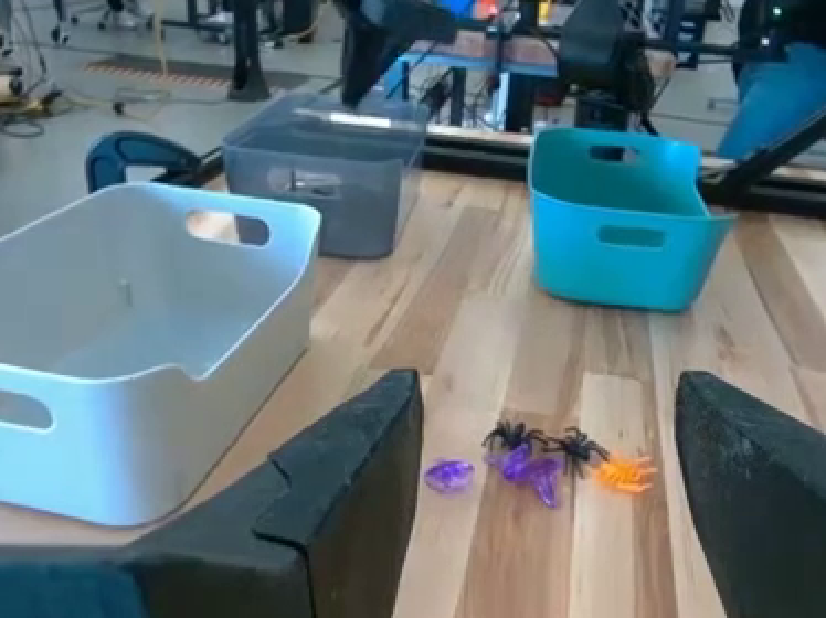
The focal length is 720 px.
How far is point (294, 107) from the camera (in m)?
0.645
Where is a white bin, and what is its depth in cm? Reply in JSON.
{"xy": [80, 356], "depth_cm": 40.7}
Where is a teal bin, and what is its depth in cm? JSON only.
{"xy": [630, 235], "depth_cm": 48.2}
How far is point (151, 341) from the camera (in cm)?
43.2
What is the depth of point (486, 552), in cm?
30.8
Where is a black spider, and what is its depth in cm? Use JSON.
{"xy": [570, 444], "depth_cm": 37.3}
